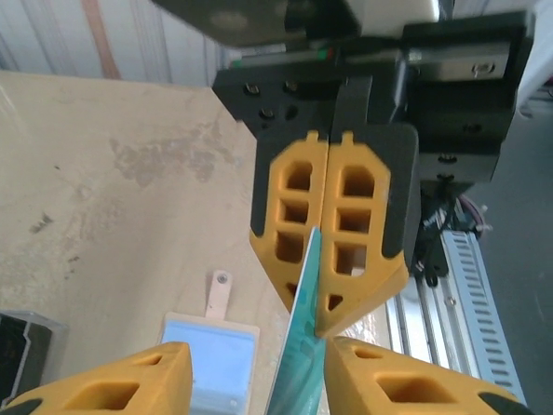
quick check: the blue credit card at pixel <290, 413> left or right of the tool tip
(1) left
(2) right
2
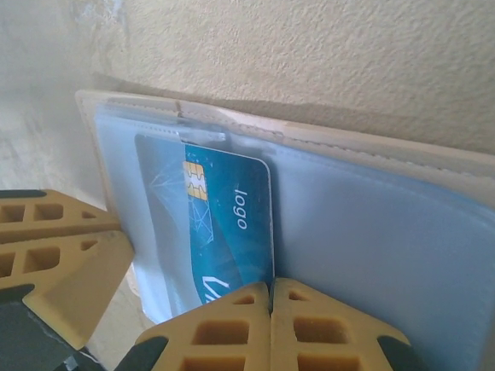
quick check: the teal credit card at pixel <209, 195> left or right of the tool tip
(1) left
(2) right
1
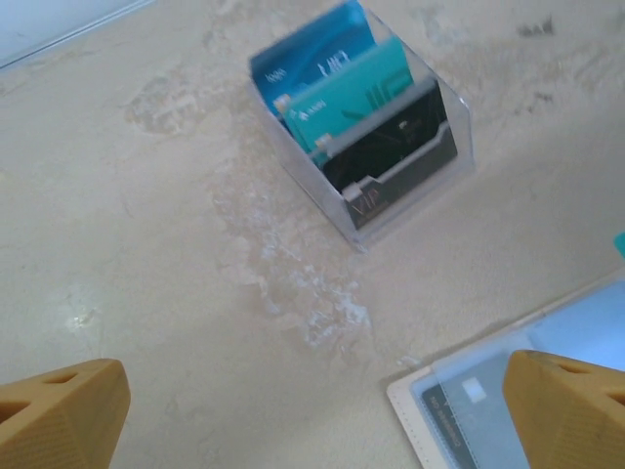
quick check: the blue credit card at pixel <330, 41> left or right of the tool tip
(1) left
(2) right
2
